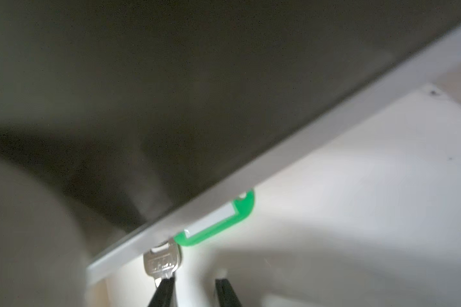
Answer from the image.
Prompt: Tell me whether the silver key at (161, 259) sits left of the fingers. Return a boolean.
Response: True

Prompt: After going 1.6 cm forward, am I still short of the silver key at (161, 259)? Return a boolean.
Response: True

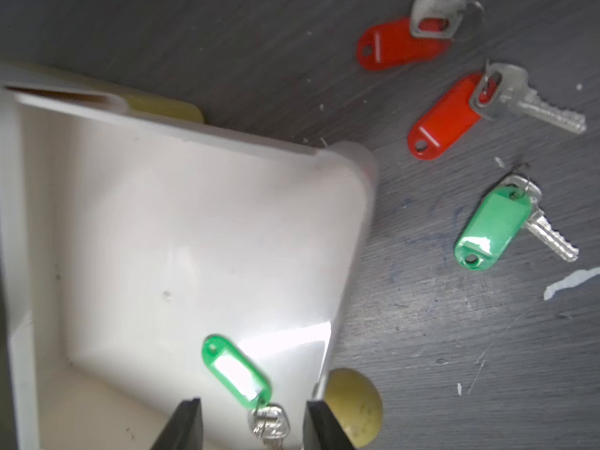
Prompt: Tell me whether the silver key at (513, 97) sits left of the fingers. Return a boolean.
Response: False

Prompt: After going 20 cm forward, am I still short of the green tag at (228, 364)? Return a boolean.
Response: False

